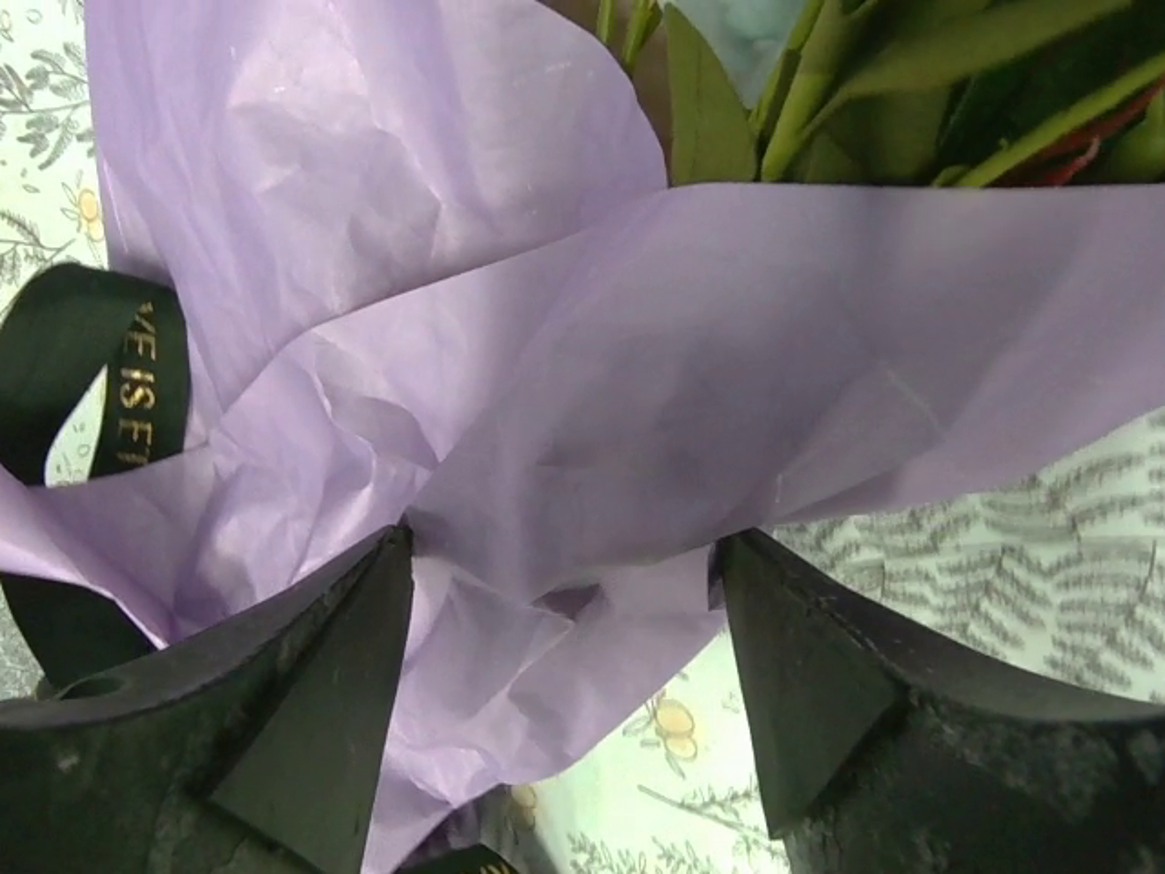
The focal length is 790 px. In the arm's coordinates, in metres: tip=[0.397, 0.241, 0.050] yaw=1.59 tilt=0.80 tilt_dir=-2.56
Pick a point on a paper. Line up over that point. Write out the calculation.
Paper: pixel (554, 355)
Where the gripper would land: (565, 542)
Offset right in the picture: about 0.002 m
Offset up in the picture: about 0.036 m
Picture right, in the arm's axes = (cos(yaw), sin(yaw)) = (cos(1.59), sin(1.59)) = (-0.019, 1.000)
Picture up, in the arm's axes = (-sin(yaw), cos(yaw)) = (-1.000, -0.019)
Move = offset right * picture right + offset up * picture up = 0.002 * (-0.019, 1.000) + 0.036 * (-1.000, -0.019) = (-0.036, 0.001) m
Target = tip + move = (0.397, 0.241) + (-0.036, 0.001) = (0.361, 0.242) m
Distance to move = sqrt((-0.036)^2 + 0.001^2) = 0.036 m
Lined up to begin with (within 0.02 m)? 0.036 >= 0.02, so no
